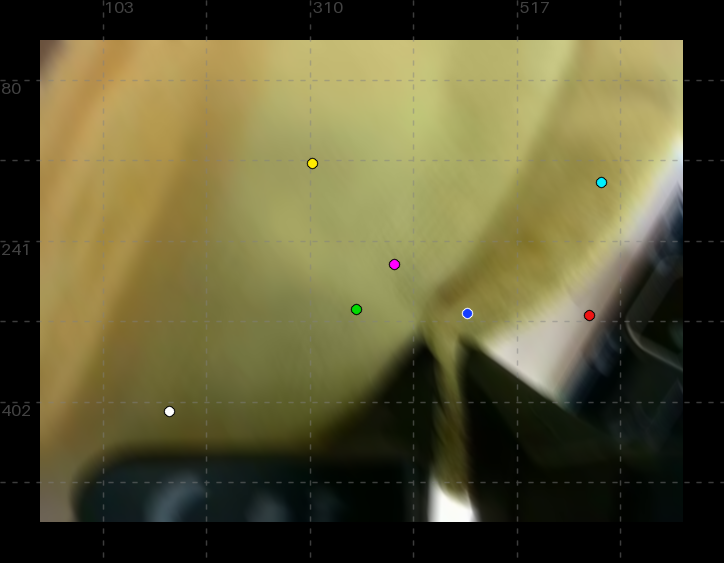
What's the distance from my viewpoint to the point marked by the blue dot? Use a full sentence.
From the viewpoint of this photo, the point marked by the blue dot is 101 mm away.
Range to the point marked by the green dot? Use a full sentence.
From where the picture was taken, the point marked by the green dot is about 89 mm away.
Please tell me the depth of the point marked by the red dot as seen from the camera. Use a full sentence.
The distance between the lens and the point marked by the red dot is 215 mm.
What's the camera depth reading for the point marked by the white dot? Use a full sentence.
The z-distance from the camera to the point marked by the white dot is 78 mm.
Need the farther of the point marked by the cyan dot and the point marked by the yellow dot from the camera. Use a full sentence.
For the point marked by the cyan dot versus the point marked by the yellow dot, the deeper object is the point marked by the cyan dot.
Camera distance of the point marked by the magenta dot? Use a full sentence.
The distance from the camera to the point marked by the magenta dot is 93 mm.
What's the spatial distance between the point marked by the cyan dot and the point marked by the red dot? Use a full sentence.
In the real scene, the point marked by the cyan dot and the point marked by the red dot are separated by 129 mm, point to point.
